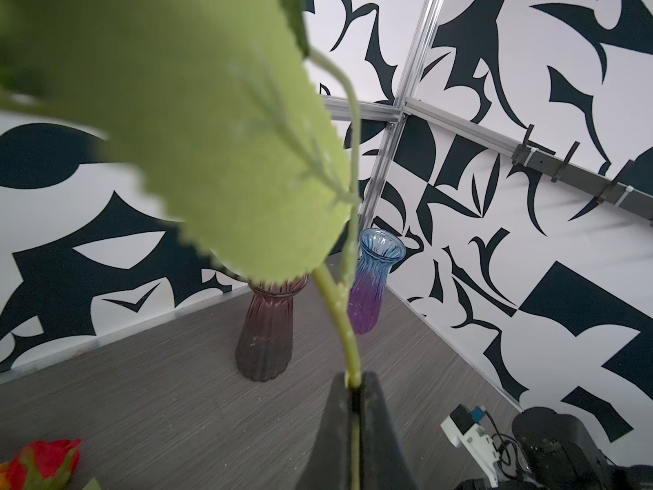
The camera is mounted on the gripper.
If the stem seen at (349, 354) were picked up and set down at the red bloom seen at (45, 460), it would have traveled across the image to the left.
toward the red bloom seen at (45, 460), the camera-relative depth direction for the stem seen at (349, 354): farther
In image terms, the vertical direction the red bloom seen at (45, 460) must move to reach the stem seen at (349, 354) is up.
